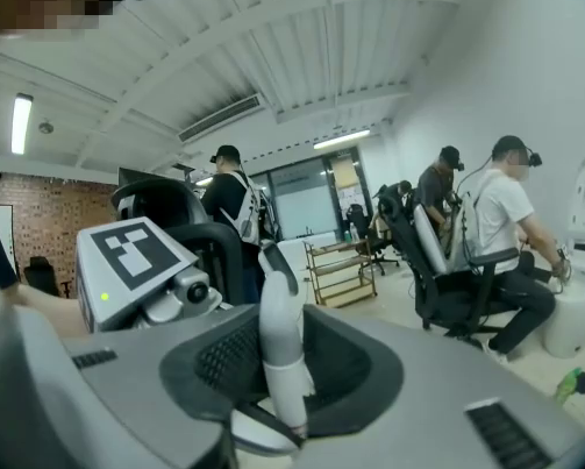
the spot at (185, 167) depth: 1.523 m
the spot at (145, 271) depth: 0.105 m
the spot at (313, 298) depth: 2.249 m
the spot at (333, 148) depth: 4.144 m
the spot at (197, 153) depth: 2.812 m
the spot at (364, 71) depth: 1.819 m
